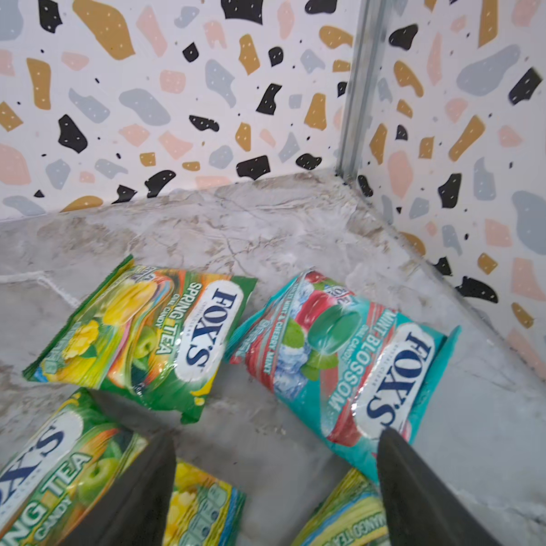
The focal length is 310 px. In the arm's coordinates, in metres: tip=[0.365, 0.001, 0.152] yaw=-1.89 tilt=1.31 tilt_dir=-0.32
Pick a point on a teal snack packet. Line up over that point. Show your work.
Teal snack packet: pixel (351, 362)
Where the gripper would land: (274, 539)
Offset right in the image ≈ 0.055 m
Offset up in the image ≈ 0.089 m
Image right, in the arm's axes = (cos(yaw), sin(yaw)) = (cos(-1.89), sin(-1.89)) = (-0.314, -0.949)
Image up, in the arm's axes = (-sin(yaw), cos(yaw)) = (0.949, -0.314)
Move = offset right × image right + offset up × image up = 0.055 × (-0.314, -0.949) + 0.089 × (0.949, -0.314) = (0.067, -0.080) m
Goal = tip + move = (0.365, 0.001) + (0.067, -0.080) = (0.432, -0.079) m
Length of the move = √(0.067² + (-0.080)²) = 0.104 m
Lined up to begin with (within 0.02 m)? 0.104 ≥ 0.02, so no
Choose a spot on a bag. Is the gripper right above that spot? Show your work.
Bag: pixel (139, 344)
Where the gripper would land: (274, 539)
Offset right in the image ≈ -0.107 m
Offset up in the image ≈ 0.104 m
Image right, in the arm's axes = (cos(yaw), sin(yaw)) = (cos(-1.89), sin(-1.89)) = (-0.314, -0.949)
Image up, in the arm's axes = (-sin(yaw), cos(yaw)) = (0.949, -0.314)
Move = offset right × image right + offset up × image up = -0.107 × (-0.314, -0.949) + 0.104 × (0.949, -0.314) = (0.132, 0.069) m
Goal = tip + move = (0.365, 0.001) + (0.132, 0.069) = (0.497, 0.070) m
Length of the move = √(0.132² + 0.069²) = 0.149 m
Lined up (within 0.02 m)? 0.149 ≥ 0.02, so no
